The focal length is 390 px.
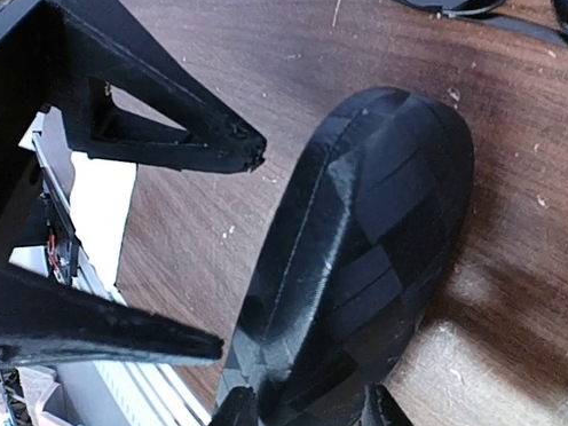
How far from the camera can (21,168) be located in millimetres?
105

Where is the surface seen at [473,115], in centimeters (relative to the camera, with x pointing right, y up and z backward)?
(6.1, 3.1, -11.2)

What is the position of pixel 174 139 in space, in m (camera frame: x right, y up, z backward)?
(-0.036, 0.024, -0.122)

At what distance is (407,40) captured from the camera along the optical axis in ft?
0.412

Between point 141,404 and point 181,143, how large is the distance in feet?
0.891

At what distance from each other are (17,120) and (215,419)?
100 millimetres

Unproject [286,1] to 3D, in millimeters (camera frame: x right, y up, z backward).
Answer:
(1, 98, -163)

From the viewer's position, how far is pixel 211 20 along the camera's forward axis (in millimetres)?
202

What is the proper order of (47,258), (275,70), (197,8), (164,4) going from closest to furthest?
(275,70) → (197,8) → (164,4) → (47,258)

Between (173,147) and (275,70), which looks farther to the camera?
(275,70)

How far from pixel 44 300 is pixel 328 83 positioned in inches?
5.04

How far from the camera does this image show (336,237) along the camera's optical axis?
0.080m

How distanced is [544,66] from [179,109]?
0.111 meters

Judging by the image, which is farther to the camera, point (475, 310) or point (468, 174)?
point (475, 310)

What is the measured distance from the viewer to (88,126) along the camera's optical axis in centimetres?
12.1

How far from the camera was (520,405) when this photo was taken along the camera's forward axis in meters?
0.103

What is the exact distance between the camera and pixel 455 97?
11.6 cm

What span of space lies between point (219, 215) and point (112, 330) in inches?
5.26

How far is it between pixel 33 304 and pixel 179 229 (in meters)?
0.169

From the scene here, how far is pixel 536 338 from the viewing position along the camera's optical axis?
0.100 meters

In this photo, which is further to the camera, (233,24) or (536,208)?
(233,24)

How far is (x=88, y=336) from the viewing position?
6.7 centimetres

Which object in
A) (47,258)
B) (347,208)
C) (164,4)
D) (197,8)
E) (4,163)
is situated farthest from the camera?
(47,258)
